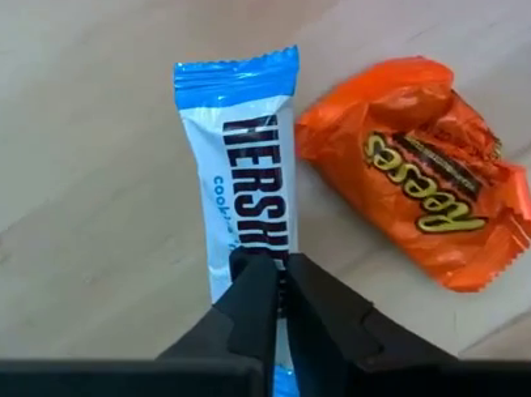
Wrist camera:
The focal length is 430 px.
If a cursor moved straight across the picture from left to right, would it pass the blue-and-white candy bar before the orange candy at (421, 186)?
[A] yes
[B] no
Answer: [A]
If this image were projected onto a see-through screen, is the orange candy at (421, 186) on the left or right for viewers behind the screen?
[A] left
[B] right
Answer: [A]
